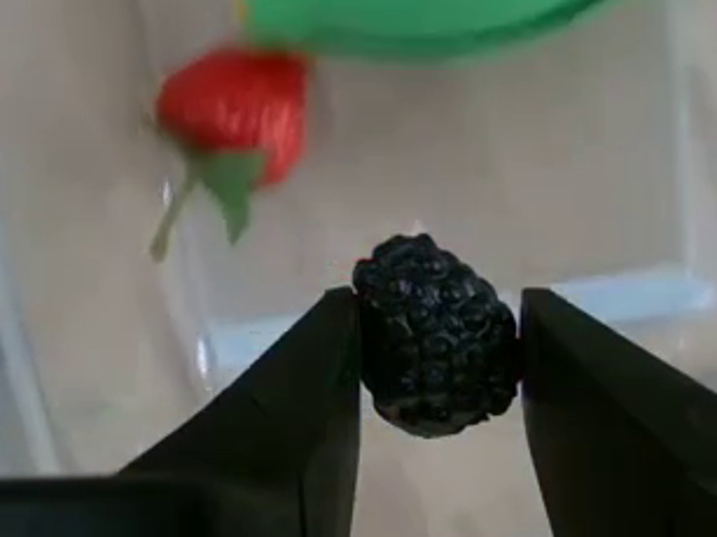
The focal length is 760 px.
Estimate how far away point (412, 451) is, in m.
0.19
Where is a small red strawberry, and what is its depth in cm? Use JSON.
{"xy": [230, 108], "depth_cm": 14.6}
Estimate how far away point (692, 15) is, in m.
0.17
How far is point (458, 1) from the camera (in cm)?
13.3
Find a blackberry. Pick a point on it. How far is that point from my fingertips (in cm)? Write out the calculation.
Where the fingertips would meet: at (449, 320), depth ≈ 10.9 cm
Blackberry: at (442, 353), depth ≈ 9.9 cm
Forward = object depth - fingertip depth = 9.9 - 10.9 = -1.0 cm
Right of the fingertips ≈ -0.2 cm
Down from the fingertips ≈ 0.3 cm
Straight-line distance = √(forward² + right² + down²) = √((-1.0)² + (-0.2)² + 0.3²) = 1.1 cm
